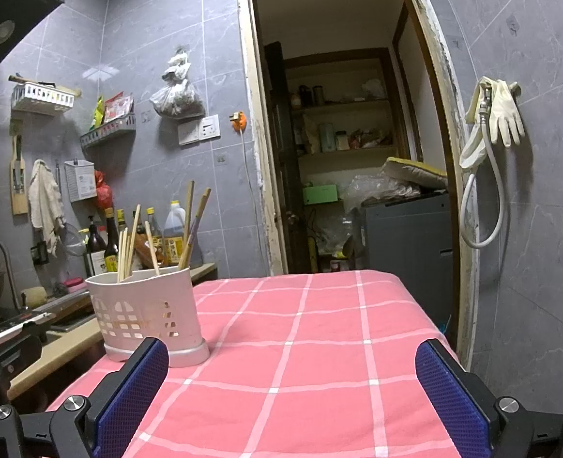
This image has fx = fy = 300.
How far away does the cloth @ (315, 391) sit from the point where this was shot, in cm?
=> 27.0
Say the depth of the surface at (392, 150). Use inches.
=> 84.2
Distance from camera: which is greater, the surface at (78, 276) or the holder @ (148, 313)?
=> surface at (78, 276)
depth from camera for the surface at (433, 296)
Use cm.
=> 130.1
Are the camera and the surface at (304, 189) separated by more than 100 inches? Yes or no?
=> no
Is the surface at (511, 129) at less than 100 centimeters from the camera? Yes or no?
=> yes
